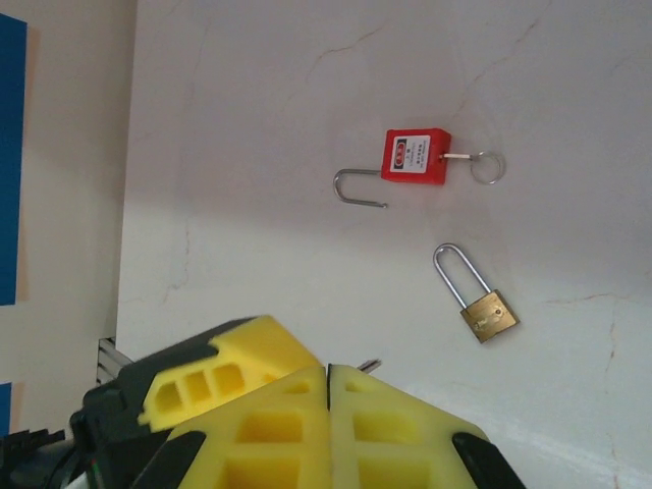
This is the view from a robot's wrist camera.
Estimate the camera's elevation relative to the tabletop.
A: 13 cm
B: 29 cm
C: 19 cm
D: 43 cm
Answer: B
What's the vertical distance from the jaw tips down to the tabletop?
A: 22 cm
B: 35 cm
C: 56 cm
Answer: A
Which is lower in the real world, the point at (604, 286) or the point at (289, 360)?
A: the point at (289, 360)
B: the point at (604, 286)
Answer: B
